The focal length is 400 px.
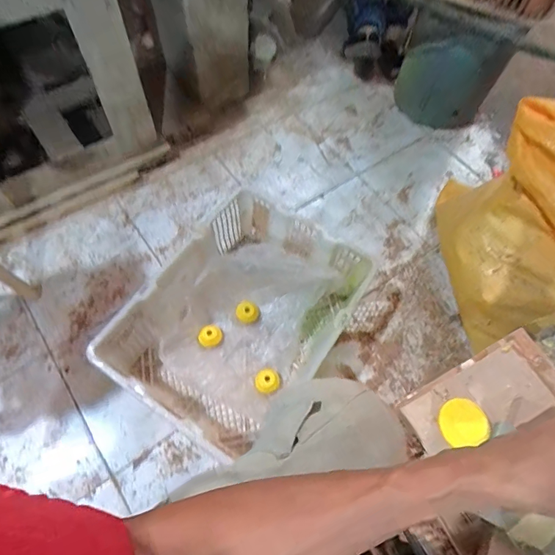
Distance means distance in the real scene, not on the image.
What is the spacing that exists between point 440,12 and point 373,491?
108.3 centimetres

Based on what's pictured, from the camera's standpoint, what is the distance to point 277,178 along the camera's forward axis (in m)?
1.11

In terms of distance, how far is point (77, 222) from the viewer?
1.03m

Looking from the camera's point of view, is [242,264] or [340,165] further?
[340,165]

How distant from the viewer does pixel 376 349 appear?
0.90m

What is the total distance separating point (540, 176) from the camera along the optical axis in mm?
695

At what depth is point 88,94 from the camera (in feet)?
3.63

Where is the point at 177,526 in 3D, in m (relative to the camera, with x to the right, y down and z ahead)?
(-0.064, 0.159, 0.253)

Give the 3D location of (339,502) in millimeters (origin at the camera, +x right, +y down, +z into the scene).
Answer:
(41, 149, 262)

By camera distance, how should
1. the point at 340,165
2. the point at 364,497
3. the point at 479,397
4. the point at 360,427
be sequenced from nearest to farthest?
the point at 364,497, the point at 360,427, the point at 479,397, the point at 340,165

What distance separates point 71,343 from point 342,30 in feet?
4.11

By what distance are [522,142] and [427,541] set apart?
2.215ft

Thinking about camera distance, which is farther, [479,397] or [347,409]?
[479,397]

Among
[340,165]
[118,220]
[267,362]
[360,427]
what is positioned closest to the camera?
[360,427]

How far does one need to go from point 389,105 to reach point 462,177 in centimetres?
34.2

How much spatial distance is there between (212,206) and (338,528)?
95.5 cm

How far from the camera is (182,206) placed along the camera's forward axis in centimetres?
105.3

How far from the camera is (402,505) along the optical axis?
0.860ft

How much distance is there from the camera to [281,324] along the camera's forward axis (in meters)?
0.90

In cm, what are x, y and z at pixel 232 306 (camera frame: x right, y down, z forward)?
(-10.2, 6.6, 90.8)

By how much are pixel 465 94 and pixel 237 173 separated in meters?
0.67

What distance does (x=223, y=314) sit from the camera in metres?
0.91

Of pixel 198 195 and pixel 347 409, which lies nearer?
pixel 347 409
